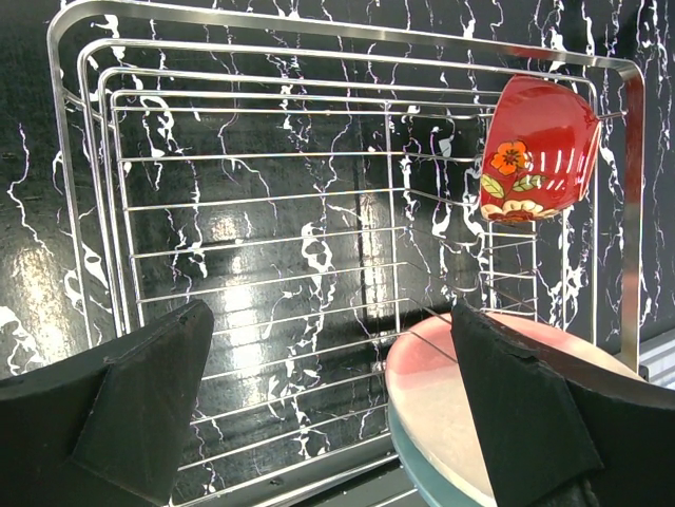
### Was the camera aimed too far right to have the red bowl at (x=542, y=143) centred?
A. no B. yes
A

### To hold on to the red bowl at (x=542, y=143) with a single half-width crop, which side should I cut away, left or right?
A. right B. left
B

